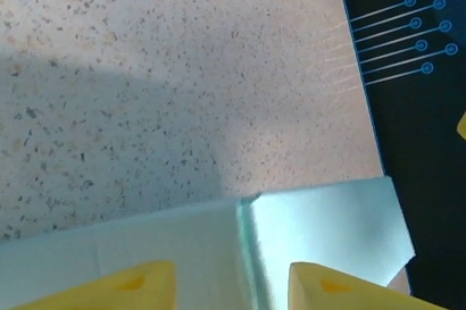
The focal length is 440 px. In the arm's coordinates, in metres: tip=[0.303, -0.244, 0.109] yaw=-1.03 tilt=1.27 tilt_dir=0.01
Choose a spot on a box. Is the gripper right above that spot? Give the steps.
Box: at (204, 259)
Spot straight below the gripper: (224, 285)
Gap right in the image ≈ 0.000 m
Gap up in the image ≈ 0.006 m
Image right, in the arm's axes = (cos(yaw), sin(yaw)) = (cos(-1.03), sin(-1.03)) = (0.515, -0.857)
Image up, in the arm's axes = (-sin(yaw), cos(yaw)) = (0.857, 0.515)
Move = gap right × image right + gap up × image up = 0.000 × (0.515, -0.857) + 0.006 × (0.857, 0.515) = (0.005, 0.003) m
New position = tip + move = (0.303, -0.244) + (0.005, 0.003) = (0.308, -0.241) m
Distance to move = √(0.005² + 0.003²) = 0.006 m
Lined up (within 0.02 m)? 0.006 < 0.02, so yes
